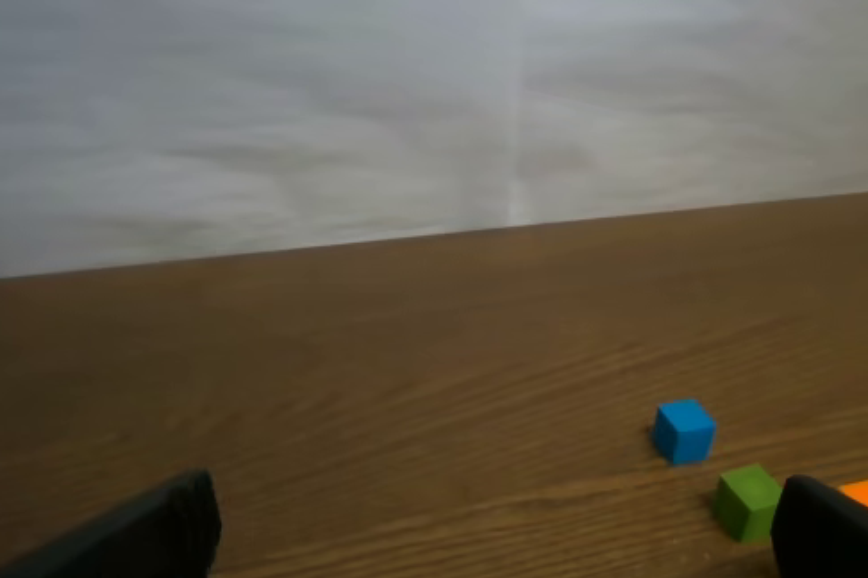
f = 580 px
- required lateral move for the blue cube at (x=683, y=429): Right
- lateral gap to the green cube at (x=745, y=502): 12.4 cm to the right
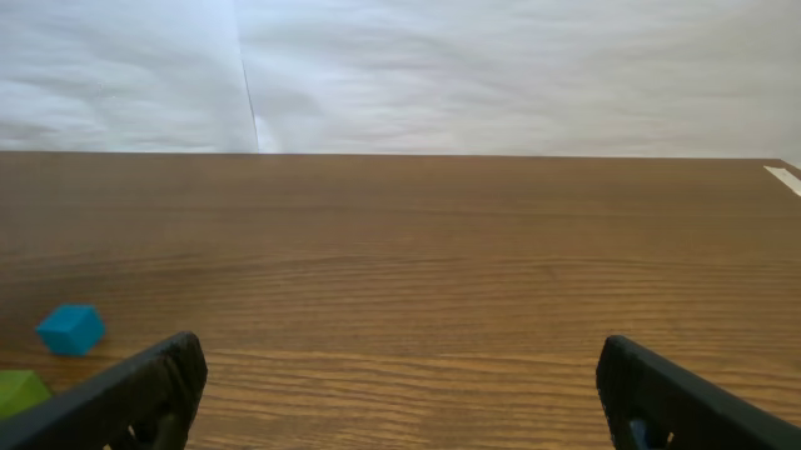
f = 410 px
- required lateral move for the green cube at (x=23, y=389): Left
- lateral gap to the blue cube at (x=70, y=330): 24.5 cm to the left
